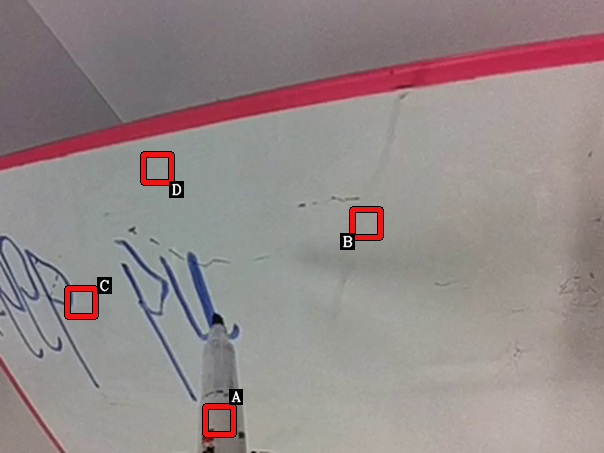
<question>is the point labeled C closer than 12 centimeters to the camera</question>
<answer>no</answer>
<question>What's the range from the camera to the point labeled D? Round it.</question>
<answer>18 centimeters</answer>
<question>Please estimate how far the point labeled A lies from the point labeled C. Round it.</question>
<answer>16 centimeters</answer>
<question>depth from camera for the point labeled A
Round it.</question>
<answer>11 centimeters</answer>
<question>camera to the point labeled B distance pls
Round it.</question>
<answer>17 centimeters</answer>
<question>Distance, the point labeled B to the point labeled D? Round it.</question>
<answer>7 centimeters</answer>
